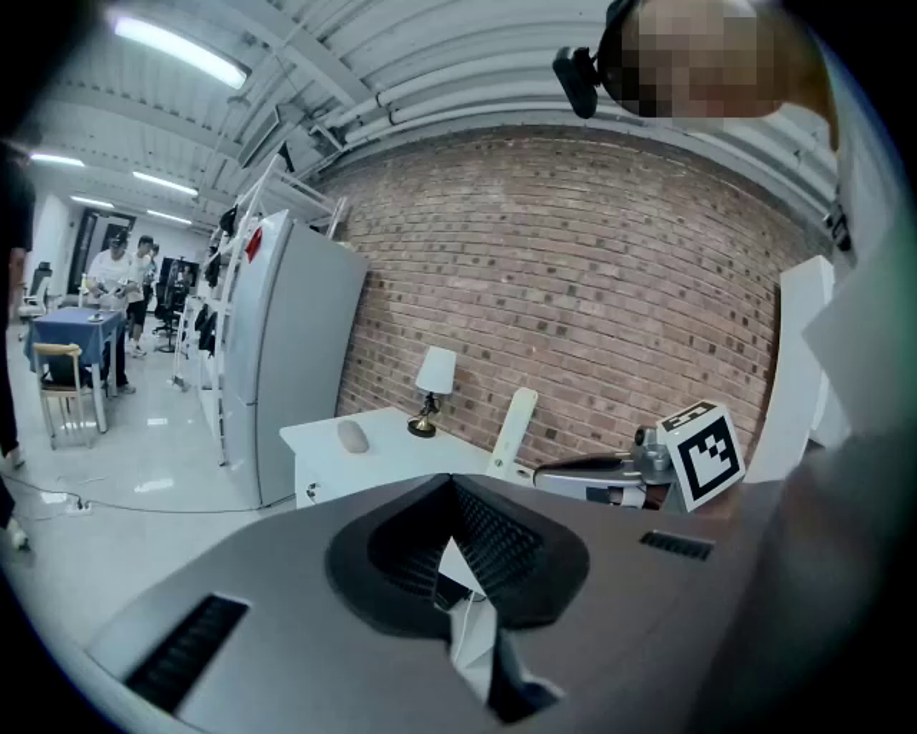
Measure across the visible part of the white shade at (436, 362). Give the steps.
Physical size ≈ 17.8 cm
Opposite edges: (433, 391), (439, 347)
Size in the image = √((439 − 433)² + (391 − 347)²) = 44 px
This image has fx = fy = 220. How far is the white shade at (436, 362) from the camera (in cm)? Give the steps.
Distance from the camera = focal length × physical size ÷ size in the image = 220 × 17.8 ÷ 44 = 89.0 cm
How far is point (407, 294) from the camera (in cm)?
111.7
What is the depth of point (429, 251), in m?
1.070
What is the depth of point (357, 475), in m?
0.550
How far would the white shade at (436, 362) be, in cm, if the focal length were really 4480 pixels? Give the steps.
Distance from the camera = focal length × physical size ÷ size in the image = 4480 × 17.8 ÷ 44 = 1812.4 cm
